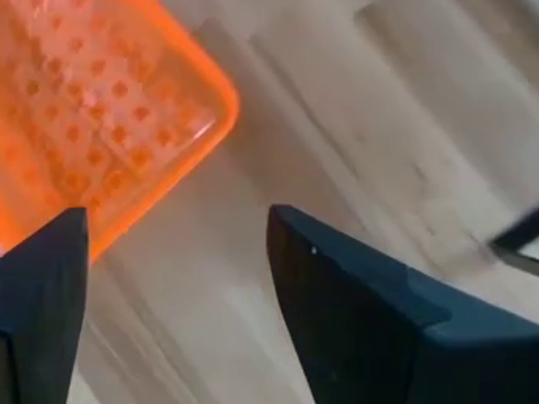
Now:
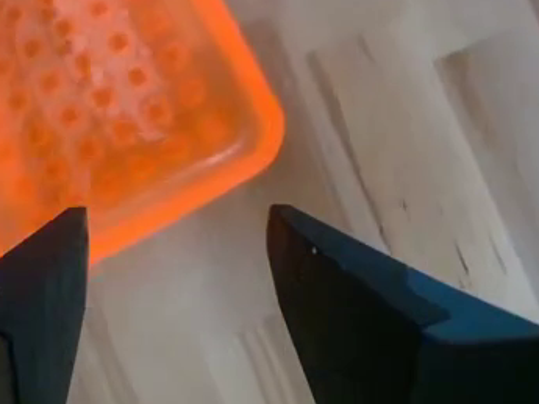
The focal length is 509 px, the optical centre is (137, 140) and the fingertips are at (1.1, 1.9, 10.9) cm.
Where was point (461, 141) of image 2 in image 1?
[388, 70]
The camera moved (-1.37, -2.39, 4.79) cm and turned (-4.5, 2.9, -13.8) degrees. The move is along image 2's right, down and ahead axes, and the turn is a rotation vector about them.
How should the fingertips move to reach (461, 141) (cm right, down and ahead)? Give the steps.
Match in image 1: (388, 70)
Lens distortion: small
Without the rotation = (388, 70) rotated by (4.5, -2.9, 13.8) degrees = (373, 90)
Disparity in x = 373 − 461 = -88 px
Pixels from centre = 373 − 137 = 236 px
Depth = (focal length × move right − pixels from centre × move ahead) ÷ disparity = (509 × (-1.37) − 236 × 4.79) ÷ (-88) = (-697.33 − 1130.44) ÷ (-88) = -1827.77 ÷ (-88) = 20.8 cm
Right of the camera ≈ 13.4 cm
Down from the camera ≈ 0.0 cm
From the fingertips = (right, down, depth) − fingertips = (13.4, 0.0, 20.8) − (1.1, 1.9, 10.9) = (12.3, -1.9, 9.9) cm
If I closed now, would that point be between the fingertips? no
